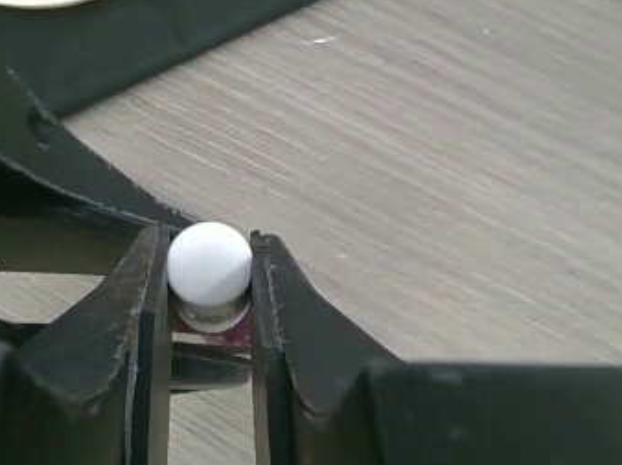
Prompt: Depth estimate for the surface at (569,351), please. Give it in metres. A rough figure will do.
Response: 0.43

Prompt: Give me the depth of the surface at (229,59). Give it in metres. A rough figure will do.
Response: 0.46

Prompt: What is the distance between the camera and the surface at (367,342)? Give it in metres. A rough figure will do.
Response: 0.09

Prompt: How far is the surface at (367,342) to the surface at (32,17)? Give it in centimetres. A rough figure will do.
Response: 43

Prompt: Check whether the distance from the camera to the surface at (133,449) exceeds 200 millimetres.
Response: no

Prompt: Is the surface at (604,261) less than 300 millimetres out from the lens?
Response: no

